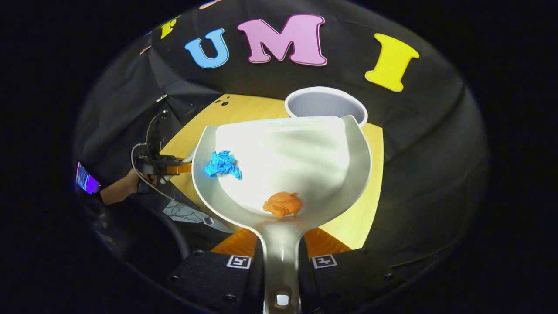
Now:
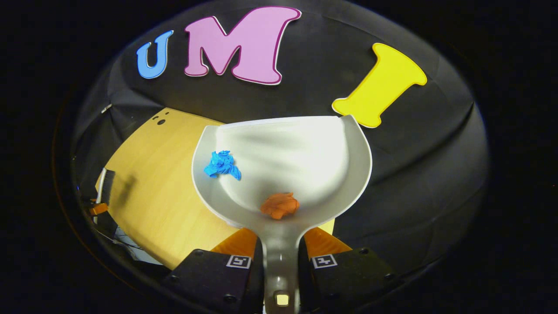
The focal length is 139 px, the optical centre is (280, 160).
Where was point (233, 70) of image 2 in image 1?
[291, 57]
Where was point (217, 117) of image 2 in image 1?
[279, 96]
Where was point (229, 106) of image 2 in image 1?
[289, 84]
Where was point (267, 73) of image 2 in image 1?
[316, 58]
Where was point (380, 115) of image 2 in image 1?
[400, 81]
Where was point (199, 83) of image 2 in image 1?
[262, 68]
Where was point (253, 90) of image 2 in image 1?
[307, 70]
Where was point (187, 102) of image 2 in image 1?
[250, 85]
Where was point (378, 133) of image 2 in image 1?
[404, 96]
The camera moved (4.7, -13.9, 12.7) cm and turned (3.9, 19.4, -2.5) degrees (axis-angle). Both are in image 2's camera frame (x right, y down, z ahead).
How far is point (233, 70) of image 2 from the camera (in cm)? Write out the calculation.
In image 1: (291, 57)
Lens distortion: too large to triangulate
Estimated depth ≈ 28.5 cm
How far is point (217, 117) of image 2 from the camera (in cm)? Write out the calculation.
In image 1: (279, 96)
Lens distortion: too large to triangulate
Estimated depth ≈ 49.3 cm
